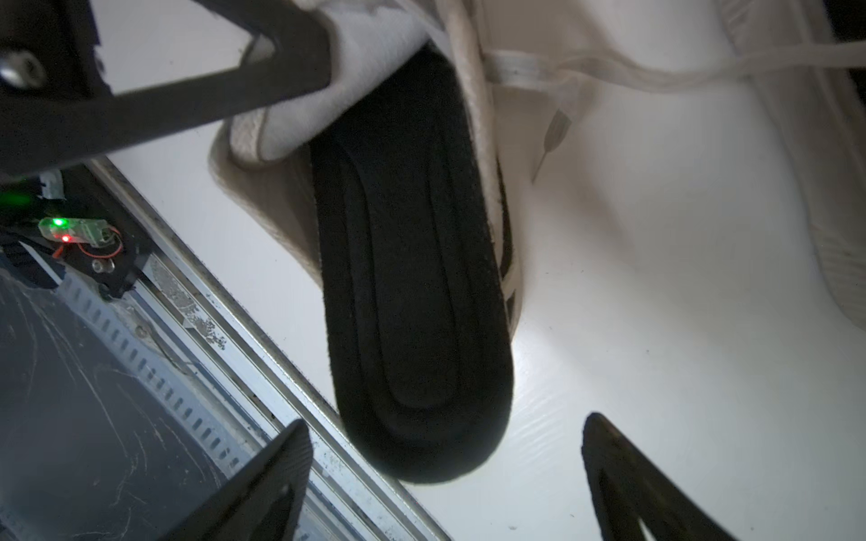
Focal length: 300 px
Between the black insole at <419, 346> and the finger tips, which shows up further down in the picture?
the finger tips
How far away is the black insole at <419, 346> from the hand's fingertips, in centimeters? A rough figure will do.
3 cm
